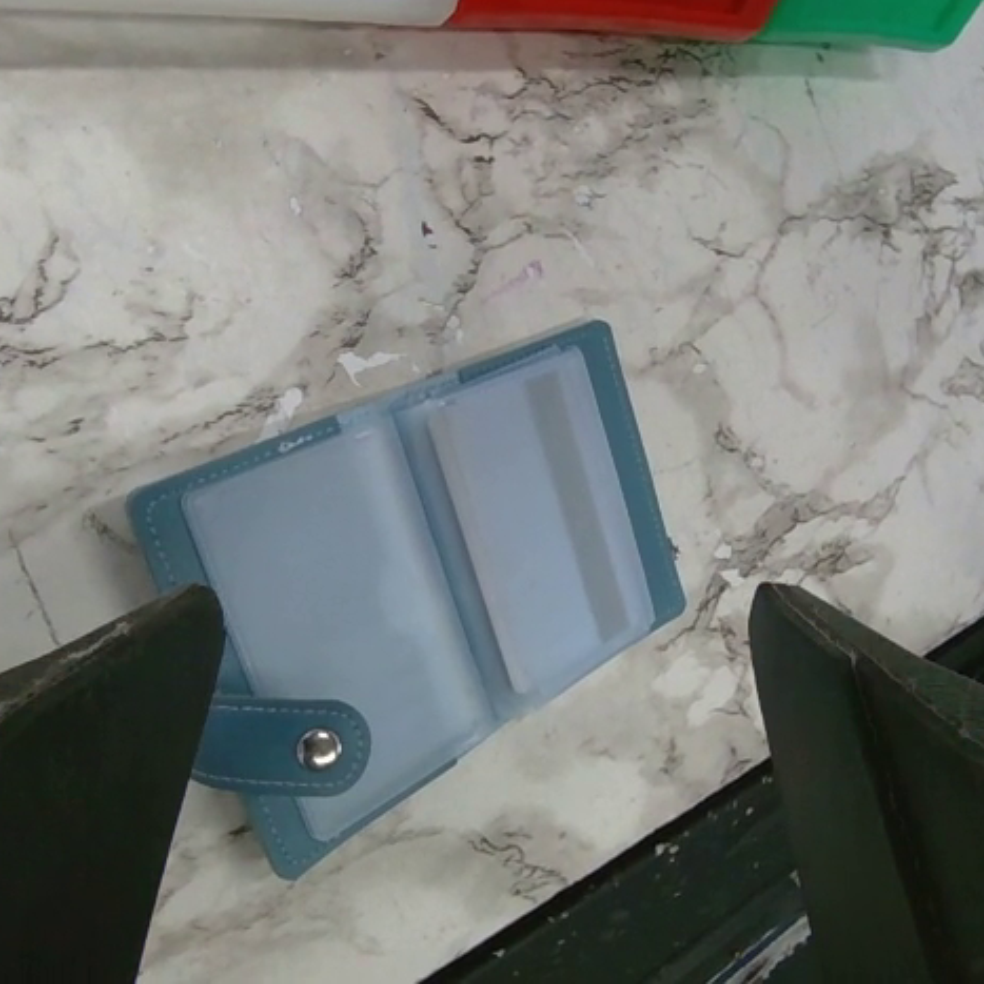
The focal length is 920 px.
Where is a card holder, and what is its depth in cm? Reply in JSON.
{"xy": [428, 550], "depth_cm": 25.1}
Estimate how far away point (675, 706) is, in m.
0.321
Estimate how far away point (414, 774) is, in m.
0.248
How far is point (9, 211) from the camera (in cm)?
20.1
